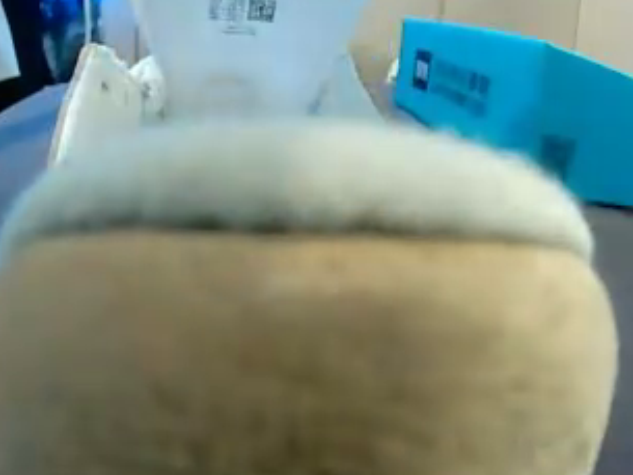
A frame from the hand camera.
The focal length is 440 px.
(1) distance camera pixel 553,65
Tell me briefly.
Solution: About 0.315m.
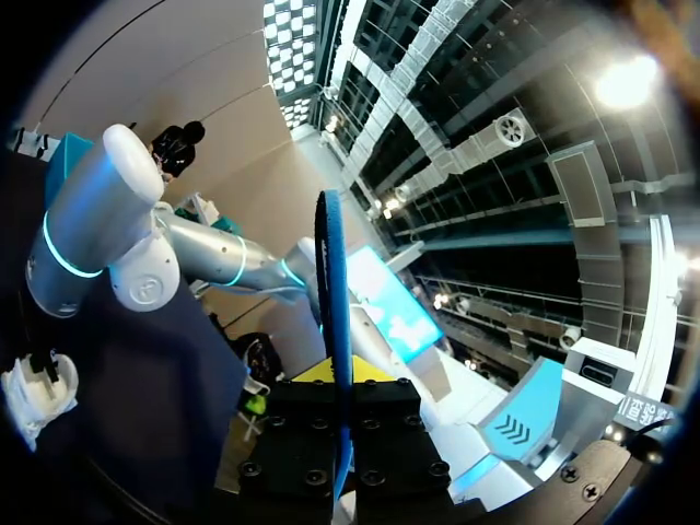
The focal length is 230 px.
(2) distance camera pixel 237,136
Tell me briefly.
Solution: About 1.971m.
